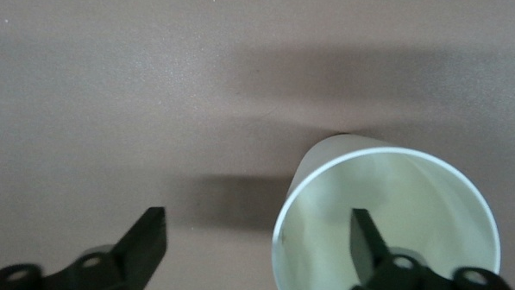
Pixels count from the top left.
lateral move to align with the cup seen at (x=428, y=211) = 8.7 cm right.
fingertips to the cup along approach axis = 0.8 cm.
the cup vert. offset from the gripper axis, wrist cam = 0.6 cm up.
